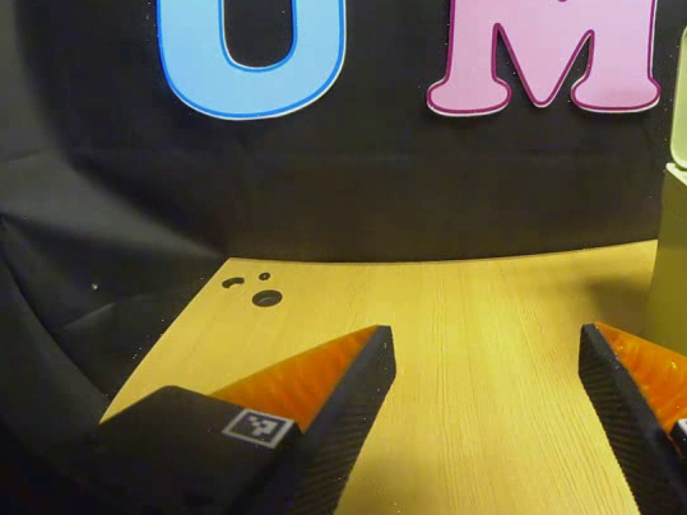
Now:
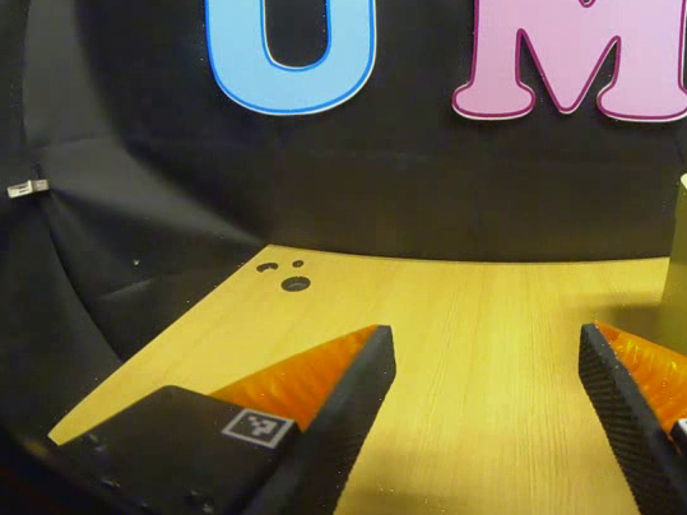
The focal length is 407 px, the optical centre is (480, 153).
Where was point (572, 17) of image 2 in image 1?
[548, 11]
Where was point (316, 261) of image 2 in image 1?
[284, 273]
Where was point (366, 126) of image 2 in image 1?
[335, 128]
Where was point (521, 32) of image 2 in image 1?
[498, 26]
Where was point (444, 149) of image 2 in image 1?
[417, 149]
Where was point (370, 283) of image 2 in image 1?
[345, 290]
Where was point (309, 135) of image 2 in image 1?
[274, 140]
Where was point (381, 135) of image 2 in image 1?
[351, 136]
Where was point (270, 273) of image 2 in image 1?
[238, 288]
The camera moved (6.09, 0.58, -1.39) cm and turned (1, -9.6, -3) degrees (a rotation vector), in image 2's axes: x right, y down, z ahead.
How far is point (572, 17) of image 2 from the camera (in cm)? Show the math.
Match in image 1: (548, 11)
Lens distortion: too large to triangulate
Depth by eye ≈ 48.9 cm
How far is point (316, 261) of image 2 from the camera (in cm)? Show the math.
Match in image 1: (284, 273)
Lens distortion: too large to triangulate
Depth by eye ≈ 73.3 cm
